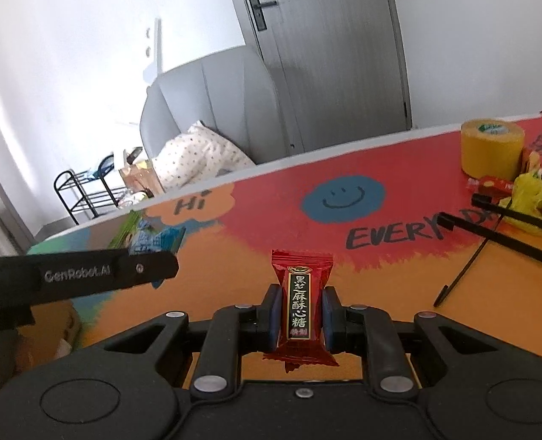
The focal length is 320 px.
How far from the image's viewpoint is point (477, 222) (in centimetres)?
25.9

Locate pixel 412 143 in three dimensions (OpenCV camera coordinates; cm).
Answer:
(20.0, -11.0, 41.5)

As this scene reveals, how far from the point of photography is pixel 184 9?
149.9 cm

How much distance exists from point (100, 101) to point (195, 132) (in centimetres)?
138.5

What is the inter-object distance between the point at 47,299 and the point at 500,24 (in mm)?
1074

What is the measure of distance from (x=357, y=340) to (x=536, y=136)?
0.475 metres

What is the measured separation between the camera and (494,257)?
22.1 cm

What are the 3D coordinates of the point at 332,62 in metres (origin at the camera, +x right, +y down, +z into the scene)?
(0.342, -0.914, 1.664)

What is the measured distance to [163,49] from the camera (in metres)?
1.638

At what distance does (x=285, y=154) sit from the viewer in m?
0.922

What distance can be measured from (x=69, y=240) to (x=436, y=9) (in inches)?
57.42

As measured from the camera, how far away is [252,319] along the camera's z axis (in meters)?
0.100

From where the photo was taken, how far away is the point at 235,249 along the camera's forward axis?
1.121ft

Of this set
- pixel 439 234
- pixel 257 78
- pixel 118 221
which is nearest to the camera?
pixel 439 234

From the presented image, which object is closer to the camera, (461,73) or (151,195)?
(461,73)

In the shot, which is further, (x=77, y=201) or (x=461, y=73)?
(x=77, y=201)

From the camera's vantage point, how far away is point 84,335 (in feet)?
0.984
